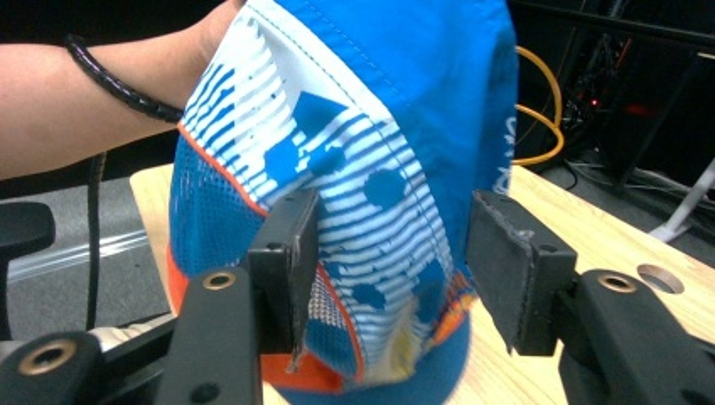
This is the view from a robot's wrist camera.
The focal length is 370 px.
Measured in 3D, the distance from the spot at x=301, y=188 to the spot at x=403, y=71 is 5.1 cm.
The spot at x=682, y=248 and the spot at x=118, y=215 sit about 223.6 cm from each other.
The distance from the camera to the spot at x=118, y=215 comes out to 138.5 cm.
